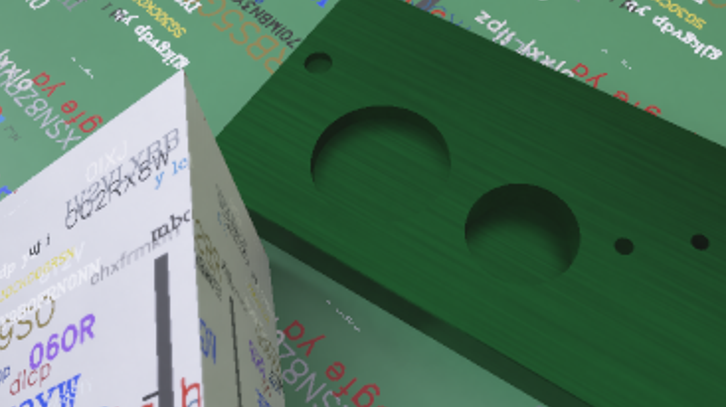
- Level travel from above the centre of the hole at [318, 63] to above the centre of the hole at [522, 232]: 10.4 centimeters
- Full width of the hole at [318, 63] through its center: 1.1 centimeters
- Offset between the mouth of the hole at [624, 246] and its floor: 0.6 centimeters
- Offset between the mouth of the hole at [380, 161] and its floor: 0.8 centimeters
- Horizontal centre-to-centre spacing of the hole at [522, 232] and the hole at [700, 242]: 5.9 centimeters
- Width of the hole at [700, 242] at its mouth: 0.6 centimeters
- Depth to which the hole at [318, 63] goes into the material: 0.4 centimeters
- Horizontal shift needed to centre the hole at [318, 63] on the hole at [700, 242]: 15.4 centimeters
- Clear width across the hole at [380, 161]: 5.0 centimeters
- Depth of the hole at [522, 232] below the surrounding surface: 1.6 centimeters
